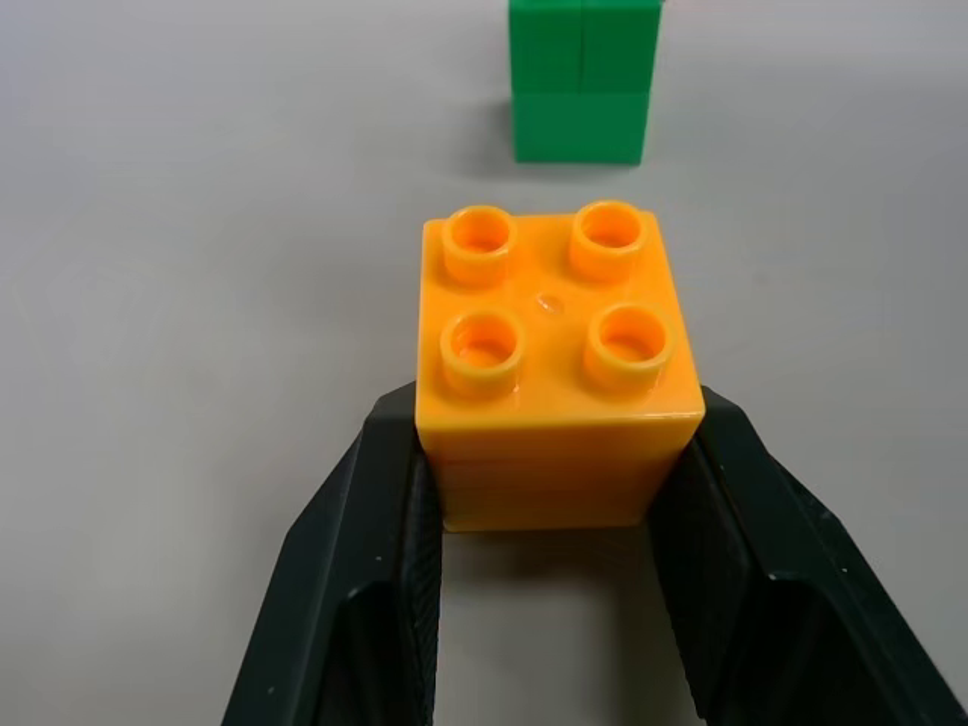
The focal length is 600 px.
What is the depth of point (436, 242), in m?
0.09
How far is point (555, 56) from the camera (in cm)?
12.5
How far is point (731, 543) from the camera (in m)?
0.06
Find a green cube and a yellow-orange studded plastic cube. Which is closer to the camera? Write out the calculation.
Green cube: at (560, 127), depth ≈ 13.5 cm
Yellow-orange studded plastic cube: at (560, 397), depth ≈ 7.0 cm
Compare the depths: 7.0 < 13.5
Closer: yellow-orange studded plastic cube
